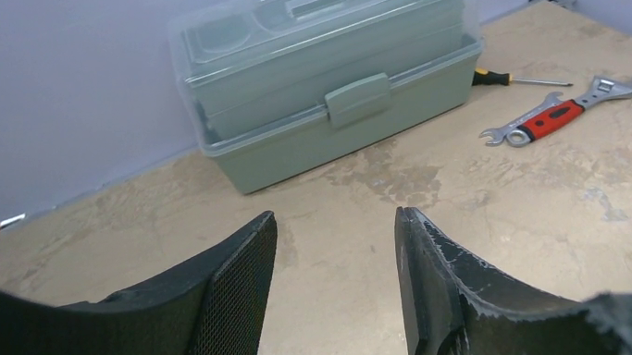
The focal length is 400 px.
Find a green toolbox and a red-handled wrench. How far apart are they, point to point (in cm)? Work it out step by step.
Green toolbox: at (325, 61), depth ≈ 50.7 cm
Red-handled wrench: at (608, 89), depth ≈ 63.4 cm
Gap in the image plane ≈ 44.1 cm
Depth gap = 63.4 − 50.7 = 12.7 cm
Distance = √(gap in the image plane² + depth gap²) = √(44.1² + 12.7²) = 45.9 cm
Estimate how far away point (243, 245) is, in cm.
10.5
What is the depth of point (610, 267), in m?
0.45
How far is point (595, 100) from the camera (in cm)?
62.2
